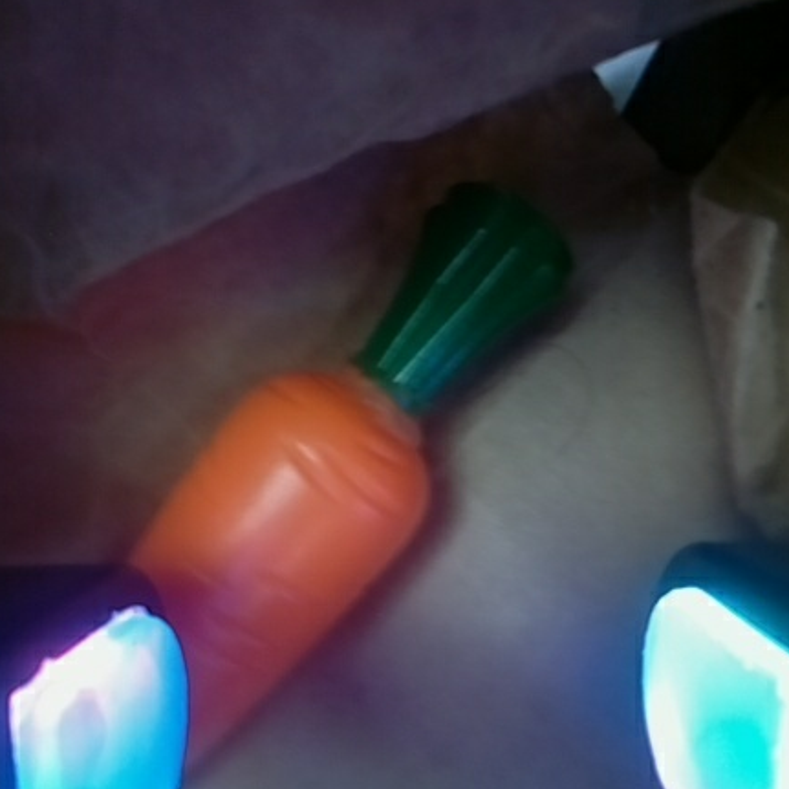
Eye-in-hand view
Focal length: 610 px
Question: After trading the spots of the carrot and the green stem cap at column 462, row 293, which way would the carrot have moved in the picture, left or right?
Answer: right

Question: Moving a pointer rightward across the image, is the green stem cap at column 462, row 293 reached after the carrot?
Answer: yes

